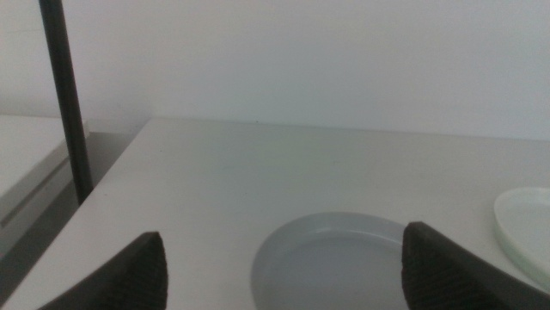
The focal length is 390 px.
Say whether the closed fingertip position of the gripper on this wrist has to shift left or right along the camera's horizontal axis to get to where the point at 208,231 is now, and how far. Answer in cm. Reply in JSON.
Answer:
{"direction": "left", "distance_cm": 7.0}

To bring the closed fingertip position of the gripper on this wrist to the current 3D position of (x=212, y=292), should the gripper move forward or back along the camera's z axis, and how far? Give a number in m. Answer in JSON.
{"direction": "forward", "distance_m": 0.199}

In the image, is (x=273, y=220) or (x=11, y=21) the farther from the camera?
(x=11, y=21)

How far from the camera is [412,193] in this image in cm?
47.4

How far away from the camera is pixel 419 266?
106mm

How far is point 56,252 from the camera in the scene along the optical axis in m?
0.348

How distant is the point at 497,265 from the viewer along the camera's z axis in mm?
366

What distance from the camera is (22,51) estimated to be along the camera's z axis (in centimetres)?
59.2

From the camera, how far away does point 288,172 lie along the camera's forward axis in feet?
1.650

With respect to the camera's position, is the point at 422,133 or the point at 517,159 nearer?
the point at 517,159

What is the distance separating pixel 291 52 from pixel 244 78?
8.3 cm

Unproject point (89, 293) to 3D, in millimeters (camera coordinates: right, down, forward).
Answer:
(-39, 29, 83)

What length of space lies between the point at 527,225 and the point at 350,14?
13.69 inches

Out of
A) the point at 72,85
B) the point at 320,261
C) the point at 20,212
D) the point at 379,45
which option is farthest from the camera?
the point at 379,45

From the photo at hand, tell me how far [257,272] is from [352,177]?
21.3cm

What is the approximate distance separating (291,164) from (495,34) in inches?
13.75

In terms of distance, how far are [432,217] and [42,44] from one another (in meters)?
0.592

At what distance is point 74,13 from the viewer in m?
0.569

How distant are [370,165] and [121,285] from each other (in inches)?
18.69

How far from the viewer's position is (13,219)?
445mm

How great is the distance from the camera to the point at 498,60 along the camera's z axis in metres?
0.580

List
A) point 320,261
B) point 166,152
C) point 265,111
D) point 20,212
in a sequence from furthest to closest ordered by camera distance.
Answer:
point 265,111
point 166,152
point 20,212
point 320,261

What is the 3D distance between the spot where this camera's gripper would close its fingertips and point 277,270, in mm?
237

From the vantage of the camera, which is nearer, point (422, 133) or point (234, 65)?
point (234, 65)

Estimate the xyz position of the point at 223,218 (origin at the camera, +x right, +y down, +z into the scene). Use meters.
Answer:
(-0.053, 0.067, 0.409)

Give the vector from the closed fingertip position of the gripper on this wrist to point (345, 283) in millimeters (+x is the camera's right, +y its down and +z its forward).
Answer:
(57, 80, 217)

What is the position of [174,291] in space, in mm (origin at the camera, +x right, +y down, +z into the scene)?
(-82, 111, 318)
